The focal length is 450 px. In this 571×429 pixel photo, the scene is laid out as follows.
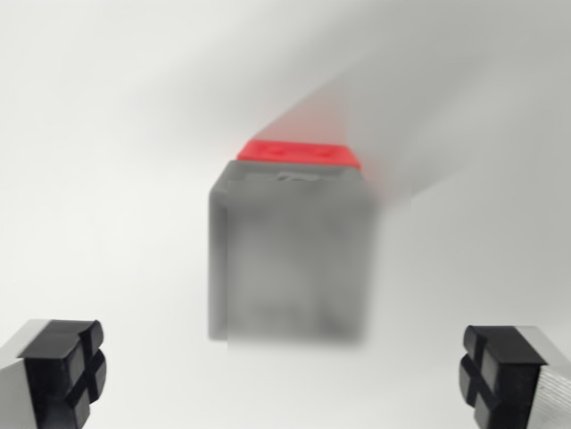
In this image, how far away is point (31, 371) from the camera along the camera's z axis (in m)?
0.089

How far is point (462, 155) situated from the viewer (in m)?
0.245

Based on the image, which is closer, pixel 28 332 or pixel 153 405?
pixel 28 332

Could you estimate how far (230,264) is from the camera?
151 millimetres

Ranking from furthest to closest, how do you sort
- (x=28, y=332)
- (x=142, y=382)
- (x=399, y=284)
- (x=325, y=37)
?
(x=142, y=382) > (x=399, y=284) > (x=325, y=37) > (x=28, y=332)

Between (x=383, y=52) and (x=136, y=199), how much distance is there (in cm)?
15.4

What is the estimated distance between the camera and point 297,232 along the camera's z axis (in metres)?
0.148

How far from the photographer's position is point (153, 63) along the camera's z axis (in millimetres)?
233

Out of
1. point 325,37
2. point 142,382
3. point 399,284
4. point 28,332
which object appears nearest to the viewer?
point 28,332

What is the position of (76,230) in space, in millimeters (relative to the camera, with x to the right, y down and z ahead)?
(-123, 8, 259)

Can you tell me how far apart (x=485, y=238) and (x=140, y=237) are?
197 mm

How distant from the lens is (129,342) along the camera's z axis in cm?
27.9

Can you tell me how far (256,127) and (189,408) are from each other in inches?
7.27

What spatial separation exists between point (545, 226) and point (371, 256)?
0.323 feet

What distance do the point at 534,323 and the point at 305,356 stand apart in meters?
0.140

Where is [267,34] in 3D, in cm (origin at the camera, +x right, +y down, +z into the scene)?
(-1.2, -9.1, 22.9)

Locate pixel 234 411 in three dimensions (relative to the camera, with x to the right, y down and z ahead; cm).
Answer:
(-3.7, 12.6, 29.3)

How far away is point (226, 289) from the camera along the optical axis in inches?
6.03

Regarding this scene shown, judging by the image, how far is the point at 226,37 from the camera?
0.752 feet

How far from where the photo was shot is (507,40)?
229mm

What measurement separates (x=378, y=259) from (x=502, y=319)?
85 mm

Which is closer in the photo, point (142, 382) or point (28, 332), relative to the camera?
point (28, 332)

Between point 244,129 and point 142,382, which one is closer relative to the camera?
point 244,129
